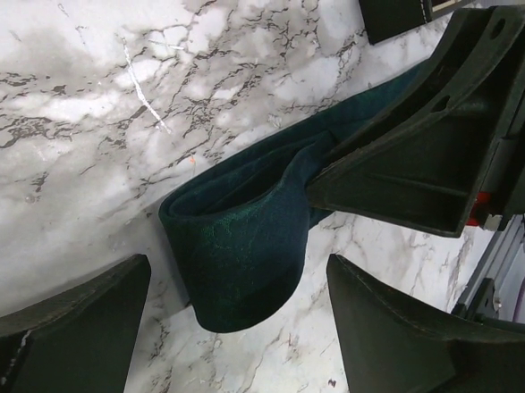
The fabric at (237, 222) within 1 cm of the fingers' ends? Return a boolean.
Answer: False
